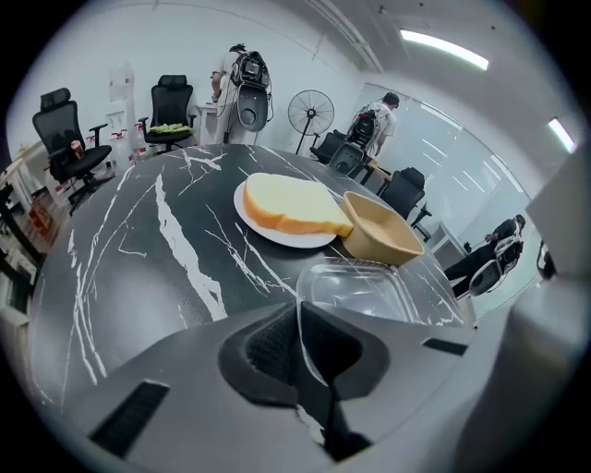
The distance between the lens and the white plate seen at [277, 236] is 14.8 cm.
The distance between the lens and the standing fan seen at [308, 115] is 192.0 cm.
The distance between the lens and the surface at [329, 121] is 203.3 cm.
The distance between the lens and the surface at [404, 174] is 153.6 cm.
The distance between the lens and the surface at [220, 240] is 13.1 cm.
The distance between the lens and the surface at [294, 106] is 176.0 cm.
